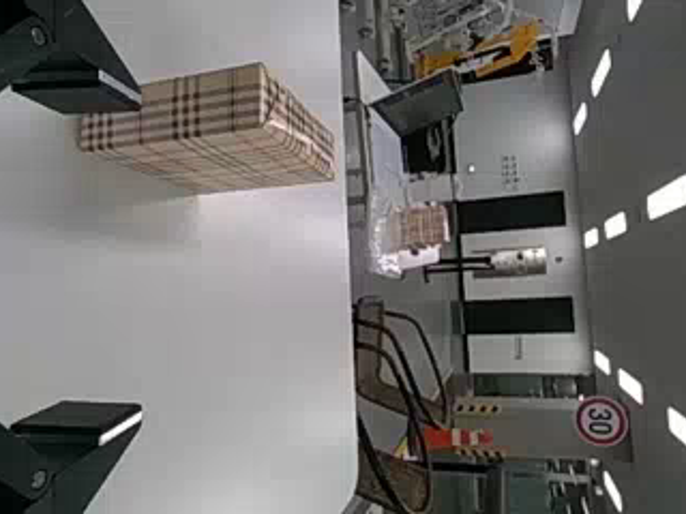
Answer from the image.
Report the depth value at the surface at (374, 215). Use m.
1.190
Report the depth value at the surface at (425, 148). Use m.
1.743
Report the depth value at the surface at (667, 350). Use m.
5.130
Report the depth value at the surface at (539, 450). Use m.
7.345
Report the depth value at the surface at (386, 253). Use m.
1.250
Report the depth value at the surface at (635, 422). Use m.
6.582
